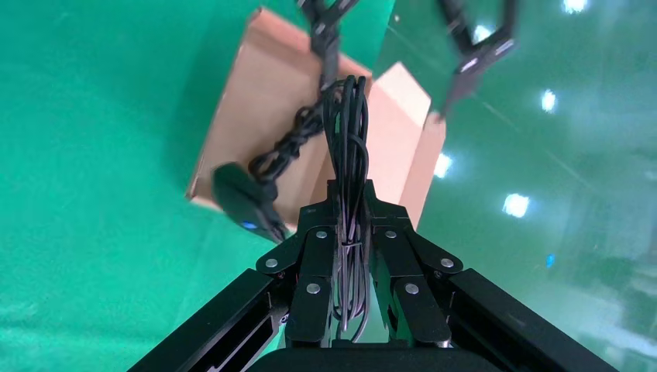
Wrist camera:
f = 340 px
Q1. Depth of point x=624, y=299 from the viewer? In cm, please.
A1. Depth: 113.1 centimeters.

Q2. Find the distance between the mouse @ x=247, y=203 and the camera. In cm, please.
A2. Around 35.1 centimeters.

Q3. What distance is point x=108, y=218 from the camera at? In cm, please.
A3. Somewhere near 36.7 centimeters.

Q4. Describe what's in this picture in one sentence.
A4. A black gripper holds a bundle of dark cable above a brown cardboard box with a black mouse-like device in it, with a green surface and a shiny green floor around it.

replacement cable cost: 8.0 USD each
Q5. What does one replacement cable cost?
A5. One replacement cable costs 8.0 USD.

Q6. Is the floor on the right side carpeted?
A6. No, it's a smooth, shiny green floor.

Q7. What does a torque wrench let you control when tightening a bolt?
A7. It lets you control how much torque is applied to the bolt.

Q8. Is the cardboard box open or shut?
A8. The cardboard box is open.

